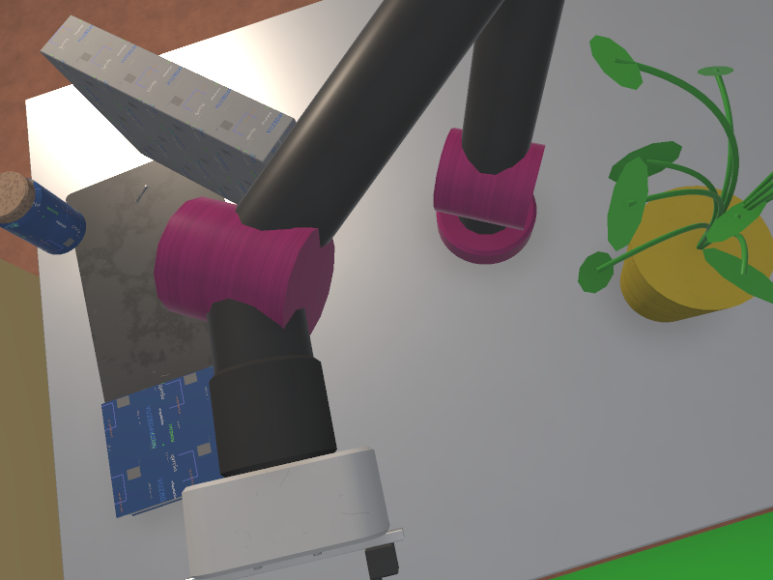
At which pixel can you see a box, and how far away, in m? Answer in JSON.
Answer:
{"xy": [170, 109], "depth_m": 0.522}

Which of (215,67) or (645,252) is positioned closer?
(645,252)

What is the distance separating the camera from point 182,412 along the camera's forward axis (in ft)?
1.955

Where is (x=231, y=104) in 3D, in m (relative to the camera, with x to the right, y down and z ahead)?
(-0.142, -0.170, 0.515)

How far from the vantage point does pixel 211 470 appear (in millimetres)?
573

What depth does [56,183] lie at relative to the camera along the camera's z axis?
75.0cm

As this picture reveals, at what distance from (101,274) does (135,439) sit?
0.732ft

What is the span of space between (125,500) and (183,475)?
0.064m

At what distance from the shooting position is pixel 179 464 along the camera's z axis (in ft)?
1.899

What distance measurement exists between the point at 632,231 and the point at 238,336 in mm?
260

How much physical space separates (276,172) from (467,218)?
11.10 inches

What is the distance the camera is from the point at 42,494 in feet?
3.506

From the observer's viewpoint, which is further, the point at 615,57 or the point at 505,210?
the point at 505,210

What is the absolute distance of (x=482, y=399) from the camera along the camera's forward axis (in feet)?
1.943

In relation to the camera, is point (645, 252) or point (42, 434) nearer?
point (645, 252)

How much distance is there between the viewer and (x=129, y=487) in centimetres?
57.8

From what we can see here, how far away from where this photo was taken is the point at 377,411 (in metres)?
0.602

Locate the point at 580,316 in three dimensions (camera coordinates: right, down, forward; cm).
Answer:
(21.0, 2.9, 60.7)
